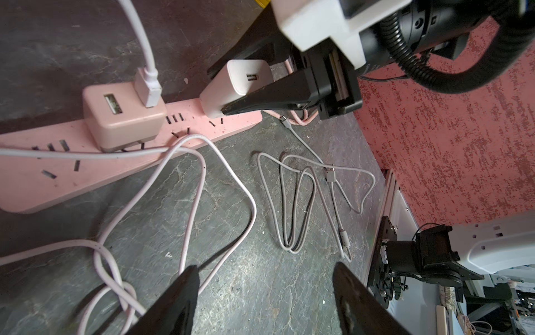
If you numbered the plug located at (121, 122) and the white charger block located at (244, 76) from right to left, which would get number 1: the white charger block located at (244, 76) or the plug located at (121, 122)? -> the white charger block
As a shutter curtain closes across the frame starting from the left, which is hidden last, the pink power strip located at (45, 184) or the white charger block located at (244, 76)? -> the white charger block
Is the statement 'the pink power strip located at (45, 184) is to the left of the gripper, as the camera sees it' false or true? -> true
